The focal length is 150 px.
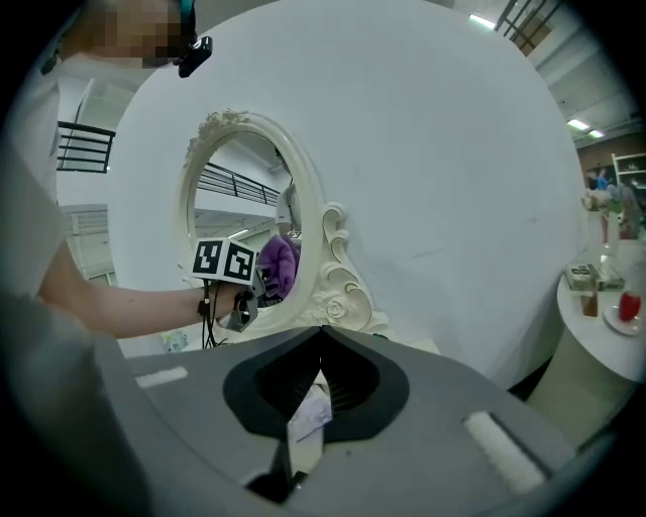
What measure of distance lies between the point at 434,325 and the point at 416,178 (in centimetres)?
38.6

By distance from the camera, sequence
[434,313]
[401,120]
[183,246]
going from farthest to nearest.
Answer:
1. [183,246]
2. [434,313]
3. [401,120]

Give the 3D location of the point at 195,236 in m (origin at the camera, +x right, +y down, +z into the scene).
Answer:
(-0.482, -0.065, 0.474)

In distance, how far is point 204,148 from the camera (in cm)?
37.4

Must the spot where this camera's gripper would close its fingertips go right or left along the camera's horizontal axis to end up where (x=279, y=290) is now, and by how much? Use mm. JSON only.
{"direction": "left", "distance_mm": 106}

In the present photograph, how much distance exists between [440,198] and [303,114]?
1.296 ft

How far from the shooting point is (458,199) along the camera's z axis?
0.285m

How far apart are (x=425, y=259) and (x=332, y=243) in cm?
22.6

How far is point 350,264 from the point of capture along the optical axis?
0.353 meters

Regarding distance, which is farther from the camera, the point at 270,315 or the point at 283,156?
the point at 270,315

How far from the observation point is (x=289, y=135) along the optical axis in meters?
0.312

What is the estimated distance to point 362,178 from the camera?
1.043 ft

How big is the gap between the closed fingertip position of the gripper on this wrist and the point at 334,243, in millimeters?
245

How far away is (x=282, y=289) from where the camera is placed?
376 millimetres

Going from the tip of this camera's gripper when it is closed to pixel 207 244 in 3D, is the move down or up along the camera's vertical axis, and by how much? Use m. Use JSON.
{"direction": "up", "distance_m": 0.067}

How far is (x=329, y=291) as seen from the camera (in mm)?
362

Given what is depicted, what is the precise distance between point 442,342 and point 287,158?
2.168 feet

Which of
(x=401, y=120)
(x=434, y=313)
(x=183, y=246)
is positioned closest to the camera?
(x=401, y=120)

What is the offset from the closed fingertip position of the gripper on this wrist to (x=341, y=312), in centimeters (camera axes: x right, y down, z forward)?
(5.0, 8.4, 23.7)

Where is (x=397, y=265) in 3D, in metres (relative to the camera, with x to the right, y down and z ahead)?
(0.174, 0.026, 0.339)

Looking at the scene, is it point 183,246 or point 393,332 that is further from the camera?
point 183,246

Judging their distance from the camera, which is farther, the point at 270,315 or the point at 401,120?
the point at 270,315

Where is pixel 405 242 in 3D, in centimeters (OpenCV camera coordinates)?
(18.9, -2.6, 32.7)

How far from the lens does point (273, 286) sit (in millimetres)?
359

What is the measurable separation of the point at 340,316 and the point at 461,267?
0.332 m

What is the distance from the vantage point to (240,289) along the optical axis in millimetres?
253

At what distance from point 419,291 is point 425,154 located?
0.331 metres
